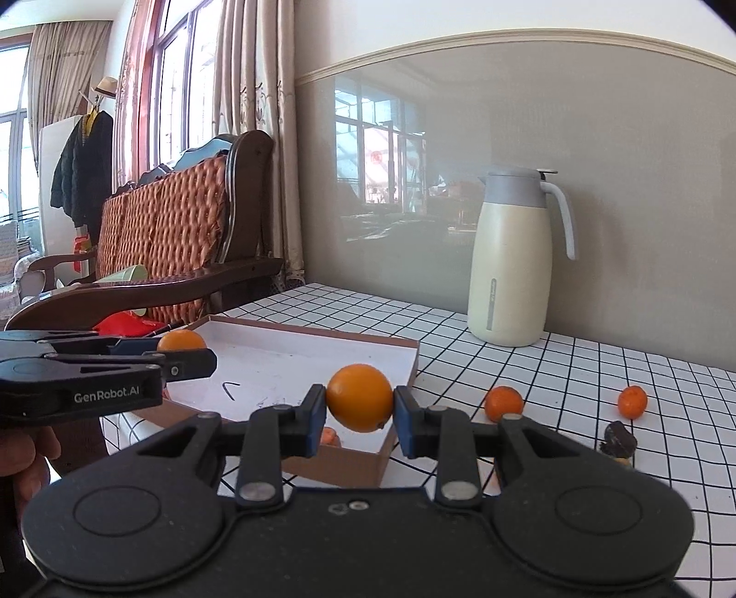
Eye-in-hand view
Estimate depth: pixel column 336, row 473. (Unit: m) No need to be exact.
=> 0.25
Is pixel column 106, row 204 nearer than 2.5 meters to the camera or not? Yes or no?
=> yes
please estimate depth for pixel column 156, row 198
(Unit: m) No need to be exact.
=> 1.05
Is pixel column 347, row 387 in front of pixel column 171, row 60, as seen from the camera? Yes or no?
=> yes
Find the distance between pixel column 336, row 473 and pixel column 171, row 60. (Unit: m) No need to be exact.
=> 2.36
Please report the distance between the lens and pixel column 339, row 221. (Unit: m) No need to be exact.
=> 0.81
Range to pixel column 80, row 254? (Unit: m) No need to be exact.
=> 1.78
